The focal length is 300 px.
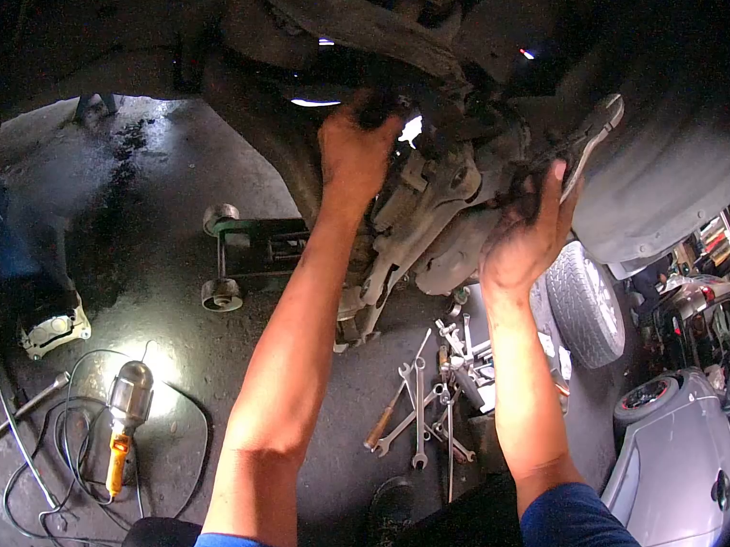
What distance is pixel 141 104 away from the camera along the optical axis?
77.8cm

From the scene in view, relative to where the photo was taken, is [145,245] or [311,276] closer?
[311,276]

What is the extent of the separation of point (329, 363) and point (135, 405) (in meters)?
0.426

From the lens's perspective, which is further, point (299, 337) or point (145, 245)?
point (145, 245)

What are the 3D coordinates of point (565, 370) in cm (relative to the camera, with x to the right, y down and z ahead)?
(98.9, 45.5, 114.2)

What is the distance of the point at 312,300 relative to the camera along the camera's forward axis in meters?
0.260

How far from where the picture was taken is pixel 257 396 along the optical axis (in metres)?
0.232

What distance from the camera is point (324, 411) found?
2.053 feet

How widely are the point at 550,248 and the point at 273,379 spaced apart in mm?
252

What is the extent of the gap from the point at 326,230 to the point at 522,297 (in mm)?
187

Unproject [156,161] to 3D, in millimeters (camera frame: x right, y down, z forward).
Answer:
(-634, -360, 701)

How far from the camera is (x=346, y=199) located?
0.267 meters

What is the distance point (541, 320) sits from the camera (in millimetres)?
1254

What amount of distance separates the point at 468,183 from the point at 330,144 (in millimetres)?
131

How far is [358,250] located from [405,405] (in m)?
0.511

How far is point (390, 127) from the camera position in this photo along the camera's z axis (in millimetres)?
265

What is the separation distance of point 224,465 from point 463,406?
770 mm

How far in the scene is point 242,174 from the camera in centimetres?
84.4

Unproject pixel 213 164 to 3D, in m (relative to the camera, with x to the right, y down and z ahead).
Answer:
(-0.471, -0.351, 0.802)

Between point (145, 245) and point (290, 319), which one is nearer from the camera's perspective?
point (290, 319)

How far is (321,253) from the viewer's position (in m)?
0.265
